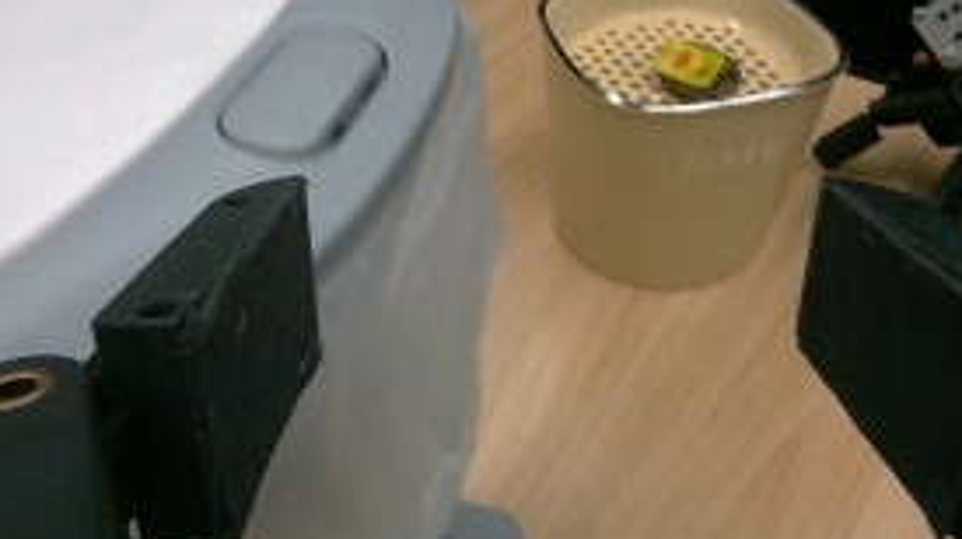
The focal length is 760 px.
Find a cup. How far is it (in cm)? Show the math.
Location: (673, 152)
Endpoints: (551, 134), (816, 117)
Size in pixels = sqrt((816 - 551)^2 + (134 - 117)^2) = 266 px
Actual size ≈ 13.4 cm
Distance = focal length * actual size / size in pixels = 760 * 13.4 / 266 = 38.3 cm
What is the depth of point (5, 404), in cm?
6.7
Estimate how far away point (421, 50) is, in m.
0.158
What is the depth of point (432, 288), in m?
0.161
